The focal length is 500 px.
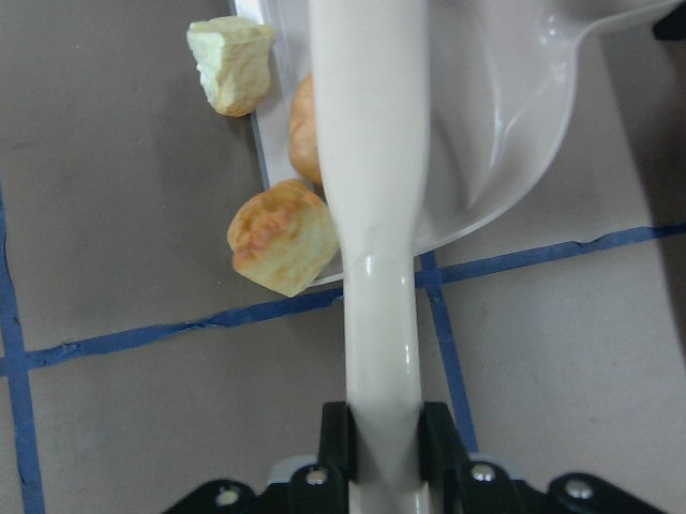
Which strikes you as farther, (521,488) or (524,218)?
(524,218)

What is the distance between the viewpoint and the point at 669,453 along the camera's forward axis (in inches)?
12.38

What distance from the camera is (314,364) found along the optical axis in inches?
11.40

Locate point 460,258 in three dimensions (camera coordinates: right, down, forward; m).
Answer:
(0.072, 0.000, 0.312)

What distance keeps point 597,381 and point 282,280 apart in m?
0.211

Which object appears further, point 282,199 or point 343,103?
point 282,199

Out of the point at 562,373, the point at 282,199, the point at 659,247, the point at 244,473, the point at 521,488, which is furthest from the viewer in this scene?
the point at 659,247

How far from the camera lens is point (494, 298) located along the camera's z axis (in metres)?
0.312

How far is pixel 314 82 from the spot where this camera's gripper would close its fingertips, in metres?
0.118

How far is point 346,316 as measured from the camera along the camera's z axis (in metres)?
0.156

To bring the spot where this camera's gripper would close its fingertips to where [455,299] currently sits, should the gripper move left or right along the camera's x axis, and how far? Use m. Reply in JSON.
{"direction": "right", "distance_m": 0.055}

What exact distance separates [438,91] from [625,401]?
0.231 metres

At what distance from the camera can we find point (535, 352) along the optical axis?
1.019ft

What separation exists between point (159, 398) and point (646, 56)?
396 millimetres

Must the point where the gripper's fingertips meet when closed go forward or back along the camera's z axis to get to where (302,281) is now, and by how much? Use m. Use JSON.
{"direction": "forward", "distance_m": 0.100}

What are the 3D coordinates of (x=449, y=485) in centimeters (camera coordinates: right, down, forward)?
(2.5, 5.5, 12.1)

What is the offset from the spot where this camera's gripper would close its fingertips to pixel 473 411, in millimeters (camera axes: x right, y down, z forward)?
(64, 35, 139)

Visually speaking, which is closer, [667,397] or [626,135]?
[667,397]

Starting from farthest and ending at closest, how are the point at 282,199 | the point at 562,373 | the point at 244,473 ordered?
the point at 562,373 > the point at 244,473 > the point at 282,199

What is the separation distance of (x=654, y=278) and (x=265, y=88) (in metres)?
0.278

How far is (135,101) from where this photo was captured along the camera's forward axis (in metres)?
0.293

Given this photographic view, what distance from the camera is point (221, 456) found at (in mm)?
275

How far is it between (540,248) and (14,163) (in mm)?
319

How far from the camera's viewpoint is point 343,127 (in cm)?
15.6

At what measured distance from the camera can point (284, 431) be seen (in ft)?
0.924

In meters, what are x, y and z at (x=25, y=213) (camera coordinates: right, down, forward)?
(-0.178, -0.025, 0.276)

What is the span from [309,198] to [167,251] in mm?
92
